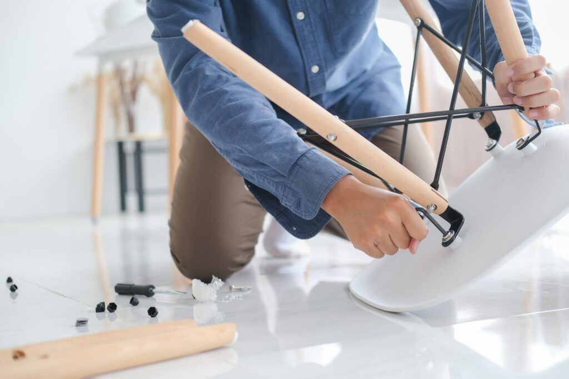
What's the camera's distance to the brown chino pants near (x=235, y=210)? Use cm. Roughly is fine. Roughly 163 centimeters from the viewpoint.
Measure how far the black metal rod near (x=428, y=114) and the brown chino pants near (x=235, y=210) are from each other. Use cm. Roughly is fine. About 56 centimeters apart.
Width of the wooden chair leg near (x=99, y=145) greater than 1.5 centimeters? yes
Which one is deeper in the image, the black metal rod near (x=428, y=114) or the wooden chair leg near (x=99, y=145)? The wooden chair leg is farther.
